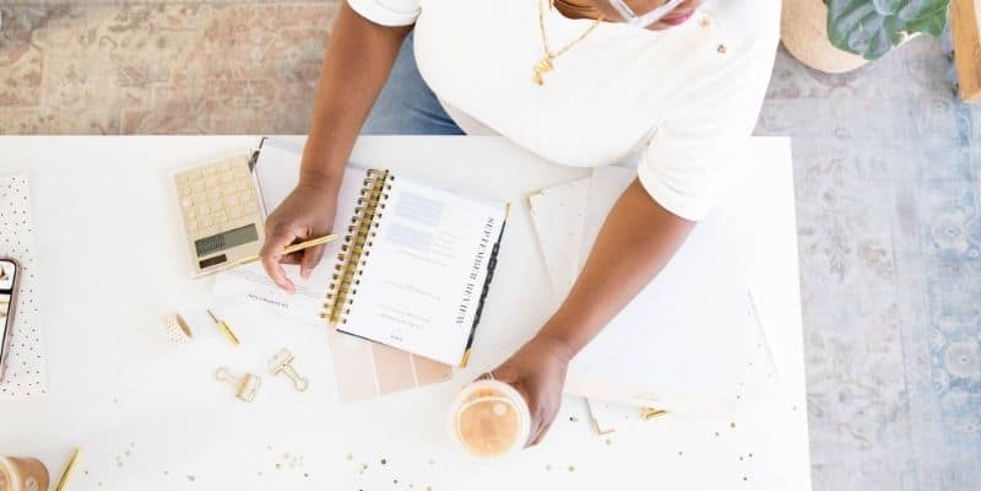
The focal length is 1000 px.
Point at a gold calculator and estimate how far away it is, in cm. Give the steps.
Location: (221, 212)
Opposite edges: (220, 161), (221, 269)
Span in the image = sqrt((221 - 220)**2 + (269 - 161)**2) = 108 px
Real span ~ 14.0 cm
Distance from the camera = focal length * real span / span in the image = 1000 * 14.0 / 108 = 129.6 cm
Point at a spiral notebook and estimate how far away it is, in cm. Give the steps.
Location: (406, 262)
Opposite edges: (261, 149), (477, 318)
Span in the image = sqrt((477 - 261)**2 + (318 - 149)**2) = 274 px
Real span ~ 35.0 cm
Distance from the camera = focal length * real span / span in the image = 1000 * 35.0 / 274 = 127.7 cm
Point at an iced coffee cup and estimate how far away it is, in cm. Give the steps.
Location: (489, 419)
Opposite edges: (449, 415), (530, 424)
Span in the image = sqrt((530 - 449)**2 + (424 - 415)**2) = 81 px
Real span ~ 9.2 cm
Distance from the camera = focal length * real span / span in the image = 1000 * 9.2 / 81 = 113.6 cm
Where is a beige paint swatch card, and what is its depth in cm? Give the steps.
Location: (378, 368)
Opposite edges: (331, 361), (450, 377)
Span in the image = sqrt((450 - 331)**2 + (377 - 361)**2) = 120 px
Real span ~ 15.3 cm
Distance from the camera = focal length * real span / span in the image = 1000 * 15.3 / 120 = 127.5 cm
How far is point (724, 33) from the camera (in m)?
1.035
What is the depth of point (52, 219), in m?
1.304
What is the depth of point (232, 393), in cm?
127.1
